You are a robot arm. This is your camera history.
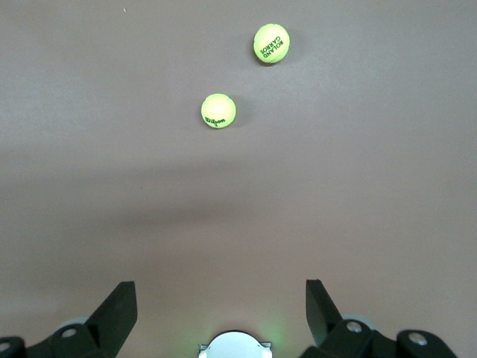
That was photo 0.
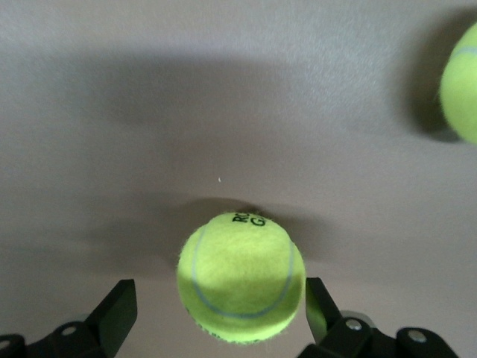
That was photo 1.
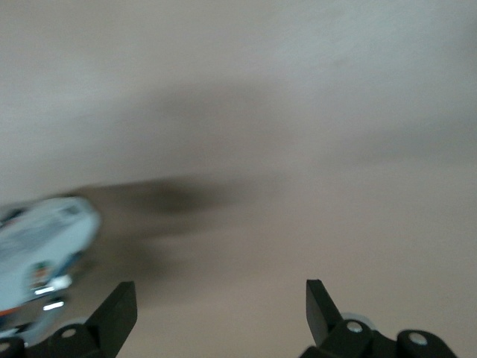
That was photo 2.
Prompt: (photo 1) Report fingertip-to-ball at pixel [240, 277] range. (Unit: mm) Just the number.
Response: 45

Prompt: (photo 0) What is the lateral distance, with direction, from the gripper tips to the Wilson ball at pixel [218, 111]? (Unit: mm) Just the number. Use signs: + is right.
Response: -26

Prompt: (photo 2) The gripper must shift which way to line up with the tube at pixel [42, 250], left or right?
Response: left

